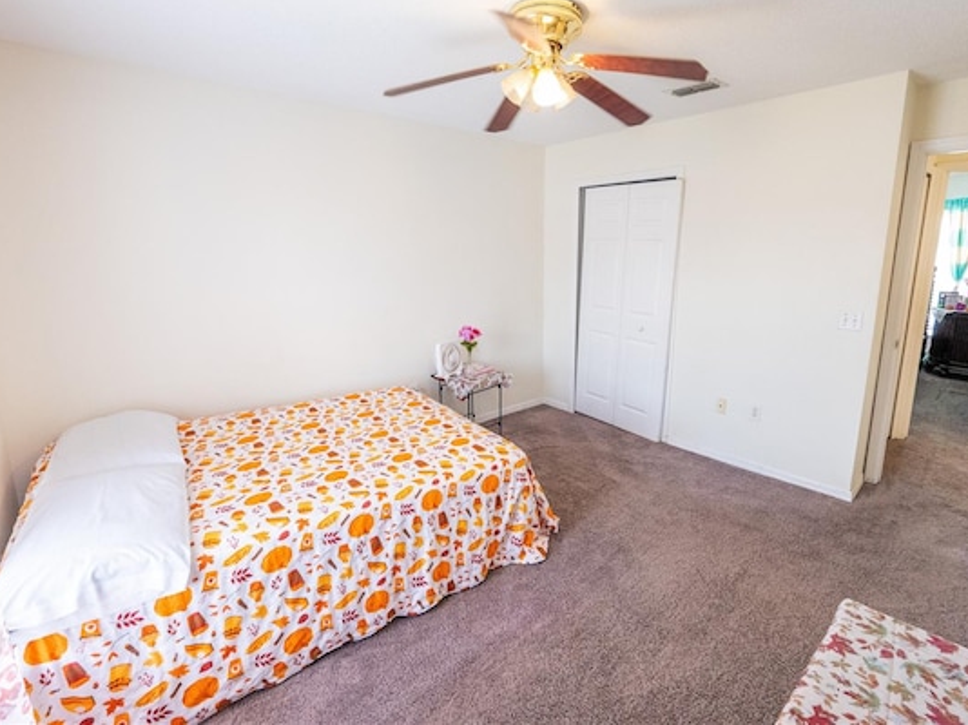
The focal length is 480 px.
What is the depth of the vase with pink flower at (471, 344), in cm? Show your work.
Opposite edges: (478, 328), (467, 362)
Physical size ≈ 27.1 cm
Apparent size = sqrt((478 - 467)^2 + (362 - 328)^2) = 36 px
Depth = focal length * physical size / apparent size = 480 * 27.1 / 36 = 361.3 cm
